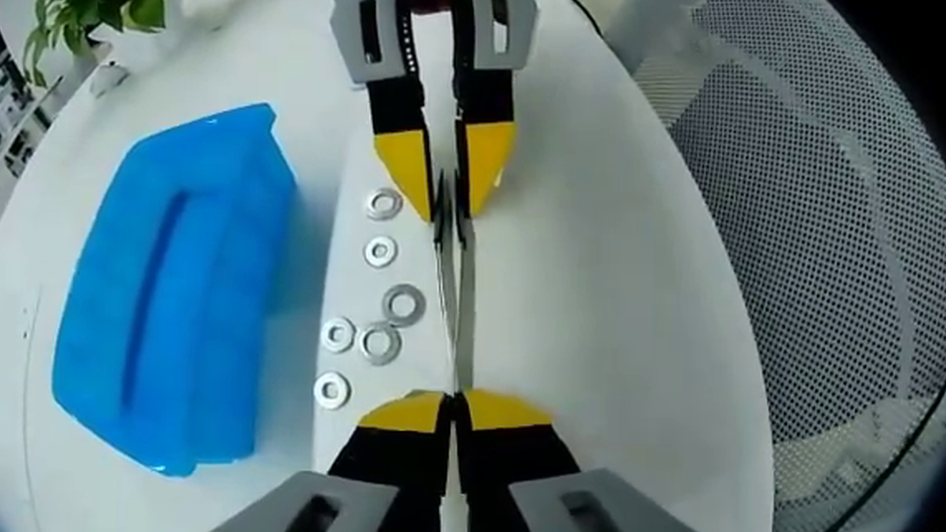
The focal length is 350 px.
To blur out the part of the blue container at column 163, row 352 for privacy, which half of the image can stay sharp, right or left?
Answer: Right
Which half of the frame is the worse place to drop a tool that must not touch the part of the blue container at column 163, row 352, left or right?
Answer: Left
